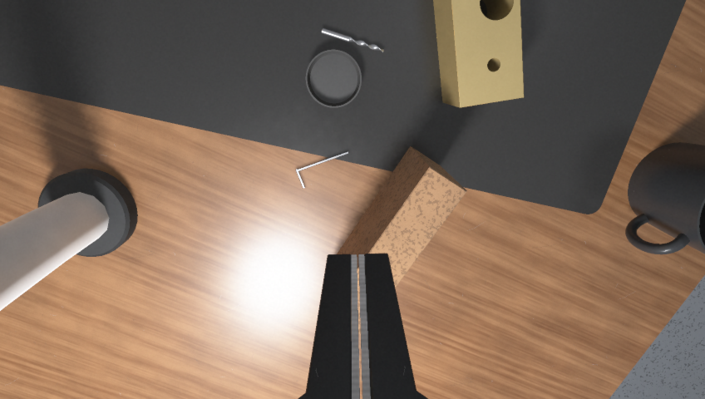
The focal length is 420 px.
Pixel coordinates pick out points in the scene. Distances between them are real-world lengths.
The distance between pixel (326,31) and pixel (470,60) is 136 mm.
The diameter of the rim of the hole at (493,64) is 11 mm.
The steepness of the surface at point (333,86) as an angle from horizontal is 0 deg.
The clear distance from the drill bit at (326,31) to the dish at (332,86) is 11 mm.
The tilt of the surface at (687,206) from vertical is 1 deg.
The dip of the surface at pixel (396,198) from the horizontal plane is 90 deg.
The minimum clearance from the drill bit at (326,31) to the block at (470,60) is 51 mm.
